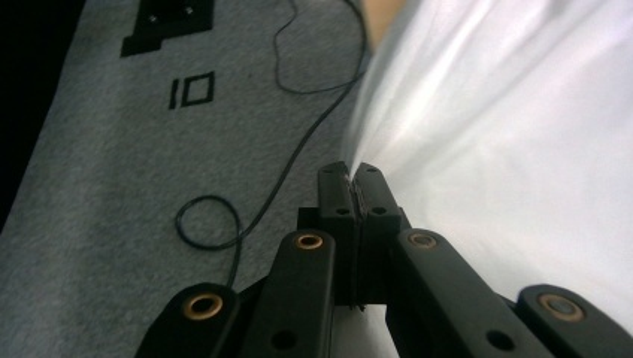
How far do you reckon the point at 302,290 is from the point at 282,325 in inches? ~0.4 inches
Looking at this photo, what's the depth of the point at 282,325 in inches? ~2.0 inches
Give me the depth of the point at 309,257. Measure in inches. ~2.7 inches
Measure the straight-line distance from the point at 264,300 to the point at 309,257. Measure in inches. ~0.6 inches
